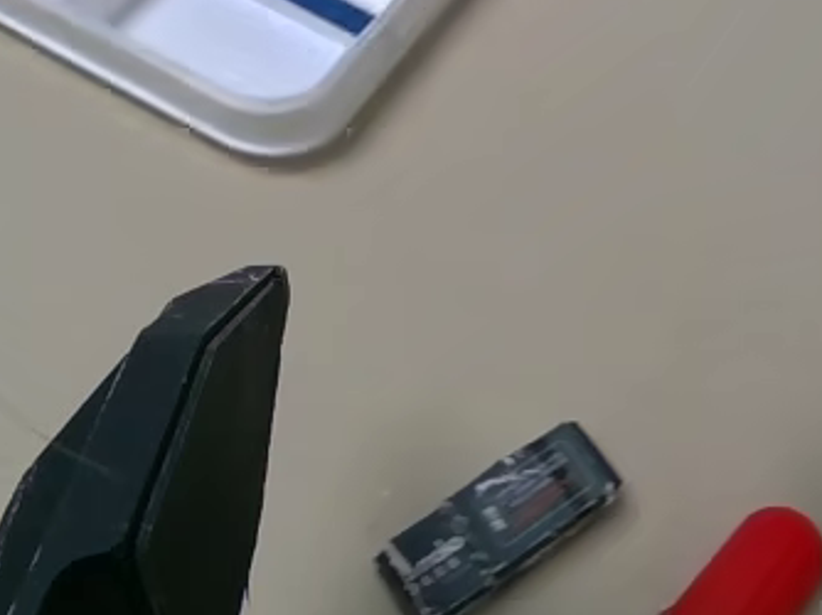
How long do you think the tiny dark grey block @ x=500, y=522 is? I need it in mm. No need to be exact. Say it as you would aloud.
Forty-three millimetres.
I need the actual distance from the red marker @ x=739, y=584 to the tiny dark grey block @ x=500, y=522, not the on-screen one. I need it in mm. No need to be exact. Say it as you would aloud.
Forty-three millimetres.
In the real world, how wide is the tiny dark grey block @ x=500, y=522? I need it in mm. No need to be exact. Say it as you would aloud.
Seventeen millimetres.
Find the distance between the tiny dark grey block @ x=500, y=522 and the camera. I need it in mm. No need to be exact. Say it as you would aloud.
One hundred sixty-three millimetres.
